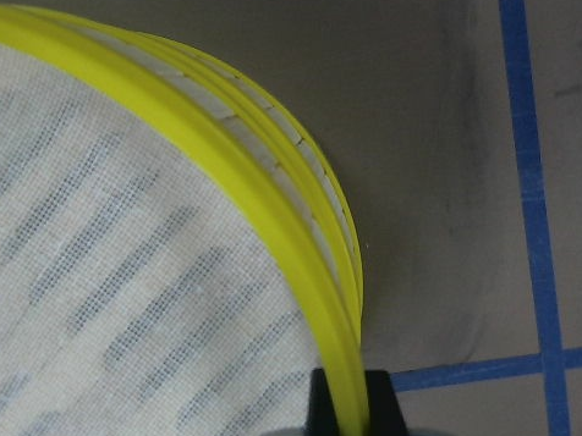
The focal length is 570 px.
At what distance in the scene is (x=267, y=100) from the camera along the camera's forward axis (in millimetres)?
227

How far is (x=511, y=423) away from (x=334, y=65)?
0.601 ft

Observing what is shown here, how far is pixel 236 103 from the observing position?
0.496ft

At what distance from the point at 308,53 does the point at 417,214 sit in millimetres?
83

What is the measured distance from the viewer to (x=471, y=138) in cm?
23.4

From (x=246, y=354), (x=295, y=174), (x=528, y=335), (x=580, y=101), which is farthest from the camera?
(x=528, y=335)

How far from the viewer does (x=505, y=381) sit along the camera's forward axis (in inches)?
10.20

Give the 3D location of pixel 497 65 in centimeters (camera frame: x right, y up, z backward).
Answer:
(8.4, 6.2, -22.6)

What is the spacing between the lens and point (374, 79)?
23.2 cm

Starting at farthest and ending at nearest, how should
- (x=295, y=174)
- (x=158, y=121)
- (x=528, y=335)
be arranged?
(x=528, y=335) → (x=295, y=174) → (x=158, y=121)

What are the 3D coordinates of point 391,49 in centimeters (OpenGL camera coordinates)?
(4.1, 6.9, -22.8)

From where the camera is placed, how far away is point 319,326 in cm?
12.3

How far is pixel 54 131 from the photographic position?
0.500ft

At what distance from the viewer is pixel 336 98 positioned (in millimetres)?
235

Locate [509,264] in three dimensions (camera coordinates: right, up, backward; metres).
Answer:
(0.096, -0.020, -0.246)

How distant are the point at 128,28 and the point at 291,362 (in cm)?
15.7

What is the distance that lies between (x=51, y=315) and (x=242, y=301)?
61 millimetres

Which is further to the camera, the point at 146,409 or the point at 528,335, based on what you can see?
the point at 528,335

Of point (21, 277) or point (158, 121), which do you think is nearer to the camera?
point (158, 121)

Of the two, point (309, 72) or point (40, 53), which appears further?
point (309, 72)

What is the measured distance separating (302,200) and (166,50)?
5.7 centimetres

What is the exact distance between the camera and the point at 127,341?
0.573 ft
